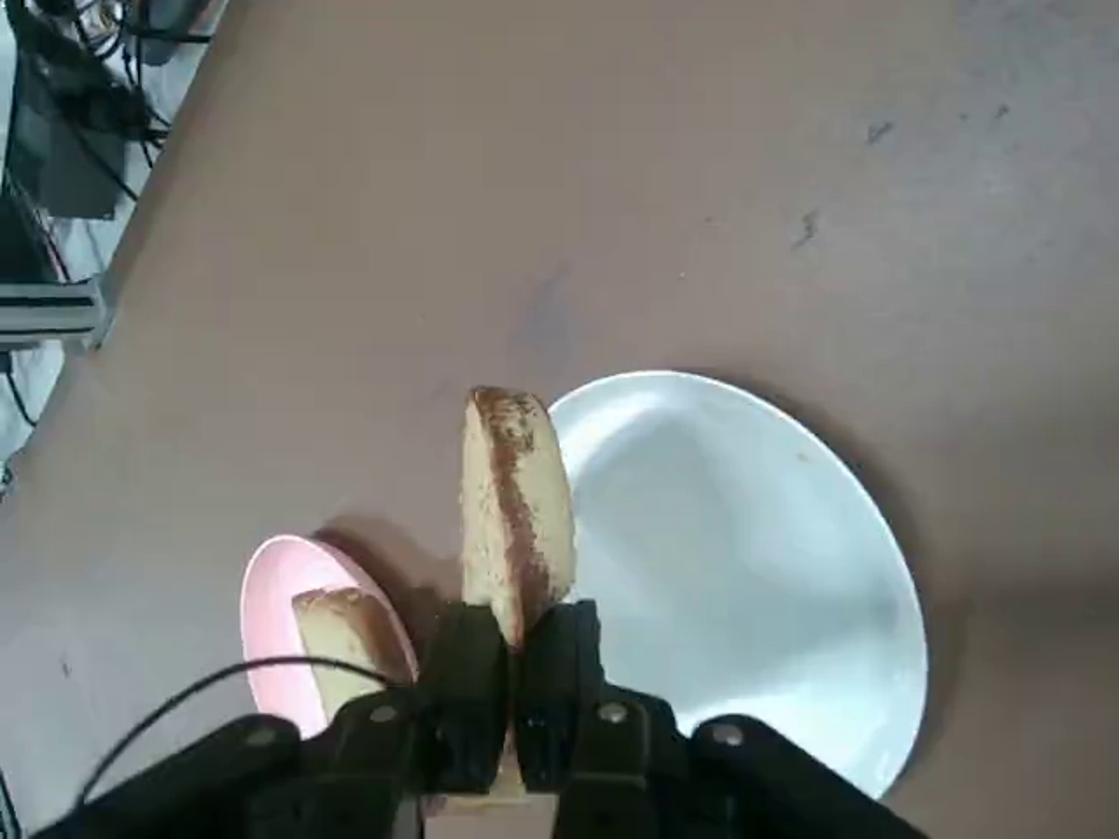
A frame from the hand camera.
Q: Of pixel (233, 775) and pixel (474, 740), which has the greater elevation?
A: pixel (233, 775)
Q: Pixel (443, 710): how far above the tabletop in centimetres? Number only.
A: 16.8
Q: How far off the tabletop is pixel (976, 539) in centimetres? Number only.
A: 0.0
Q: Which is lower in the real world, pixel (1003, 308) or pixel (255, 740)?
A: pixel (1003, 308)
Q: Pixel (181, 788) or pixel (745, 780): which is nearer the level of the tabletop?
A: pixel (745, 780)
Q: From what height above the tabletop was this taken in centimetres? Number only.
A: 23.2
